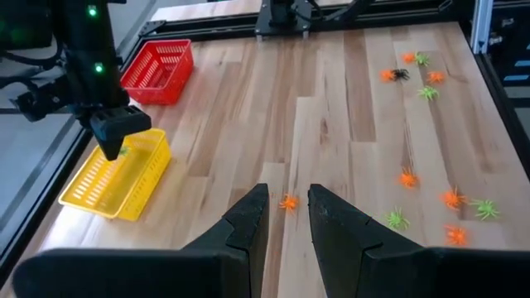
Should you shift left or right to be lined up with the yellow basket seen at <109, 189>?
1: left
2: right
1: left
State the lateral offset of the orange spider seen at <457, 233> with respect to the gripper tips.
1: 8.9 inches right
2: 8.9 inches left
1: 8.9 inches right
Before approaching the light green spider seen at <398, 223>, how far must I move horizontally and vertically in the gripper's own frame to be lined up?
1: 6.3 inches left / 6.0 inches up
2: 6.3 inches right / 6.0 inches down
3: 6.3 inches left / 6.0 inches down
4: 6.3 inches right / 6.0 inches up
2: 6.3 inches right / 6.0 inches down
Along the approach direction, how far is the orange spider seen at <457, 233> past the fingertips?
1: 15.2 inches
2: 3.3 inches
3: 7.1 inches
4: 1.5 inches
3: 7.1 inches
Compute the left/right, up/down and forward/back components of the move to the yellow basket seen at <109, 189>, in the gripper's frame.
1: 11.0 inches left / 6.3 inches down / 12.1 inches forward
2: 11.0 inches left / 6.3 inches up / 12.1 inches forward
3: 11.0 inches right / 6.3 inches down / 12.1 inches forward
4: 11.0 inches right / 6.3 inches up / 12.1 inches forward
1: 11.0 inches left / 6.3 inches down / 12.1 inches forward
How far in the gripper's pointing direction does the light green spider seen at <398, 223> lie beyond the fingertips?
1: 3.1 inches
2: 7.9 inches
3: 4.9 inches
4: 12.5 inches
2: 7.9 inches
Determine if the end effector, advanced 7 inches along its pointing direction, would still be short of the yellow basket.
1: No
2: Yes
2: Yes
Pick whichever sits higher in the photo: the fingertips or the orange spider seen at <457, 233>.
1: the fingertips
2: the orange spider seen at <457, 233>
1: the fingertips
